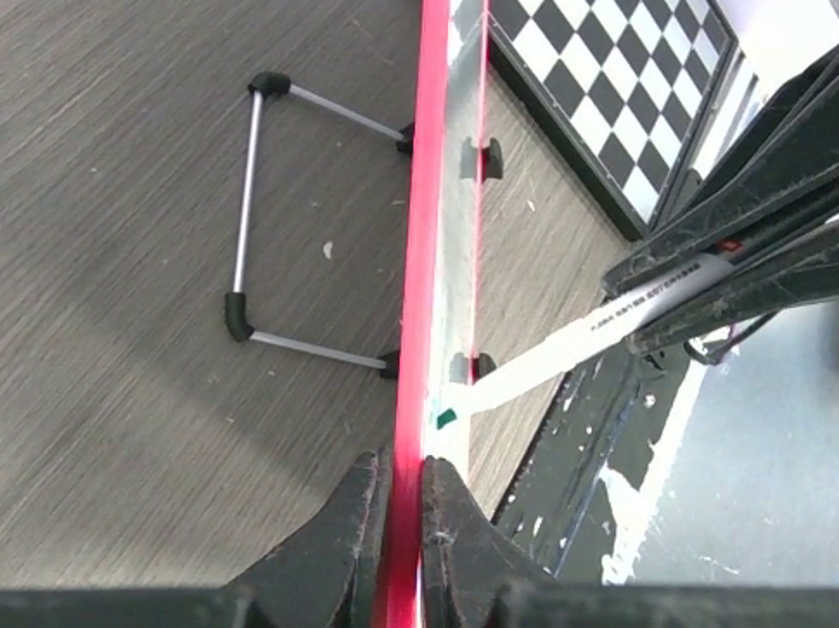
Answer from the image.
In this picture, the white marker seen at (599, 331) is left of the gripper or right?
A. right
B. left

A

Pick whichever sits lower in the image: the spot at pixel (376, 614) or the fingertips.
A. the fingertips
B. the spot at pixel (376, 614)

B

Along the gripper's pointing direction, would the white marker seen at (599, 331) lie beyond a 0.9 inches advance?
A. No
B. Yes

B

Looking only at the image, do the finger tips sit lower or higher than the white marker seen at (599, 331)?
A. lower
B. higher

A

